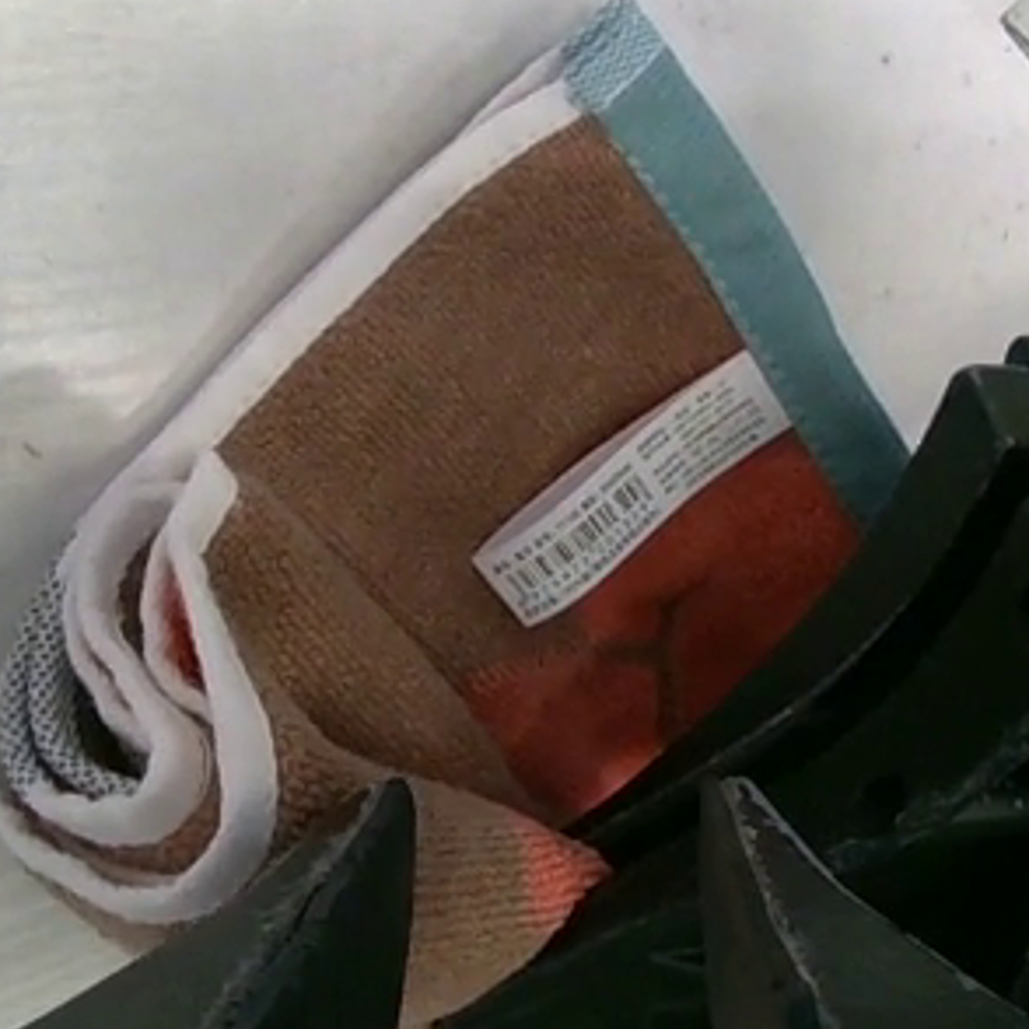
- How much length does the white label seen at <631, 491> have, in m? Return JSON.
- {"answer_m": 0.059}
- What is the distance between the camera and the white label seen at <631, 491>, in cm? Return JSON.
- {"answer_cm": 22.8}
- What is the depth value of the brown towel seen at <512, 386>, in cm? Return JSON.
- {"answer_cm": 21.6}
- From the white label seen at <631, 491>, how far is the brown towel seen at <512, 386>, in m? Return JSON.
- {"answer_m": 0.028}
